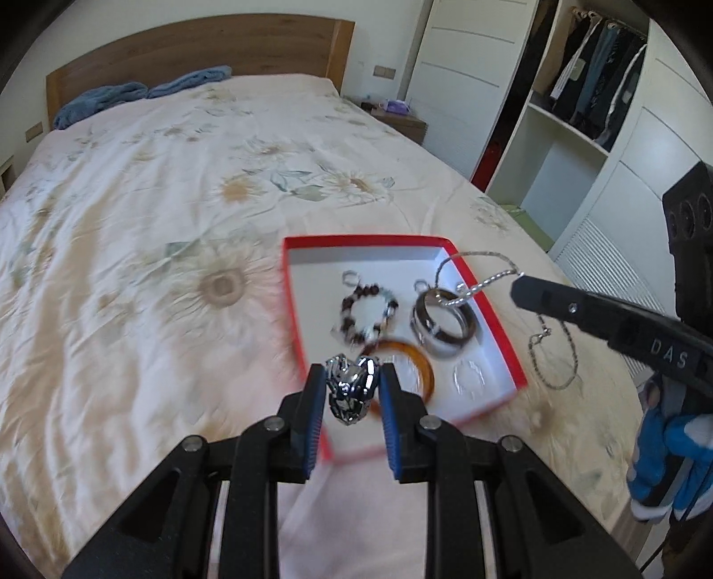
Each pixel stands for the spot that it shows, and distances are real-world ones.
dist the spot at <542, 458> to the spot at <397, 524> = 7 inches.
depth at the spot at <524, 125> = 39 inches.
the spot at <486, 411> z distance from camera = 9 inches.
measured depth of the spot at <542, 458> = 8 inches.
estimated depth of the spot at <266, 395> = 8 inches.
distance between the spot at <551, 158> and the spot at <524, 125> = 17 inches.
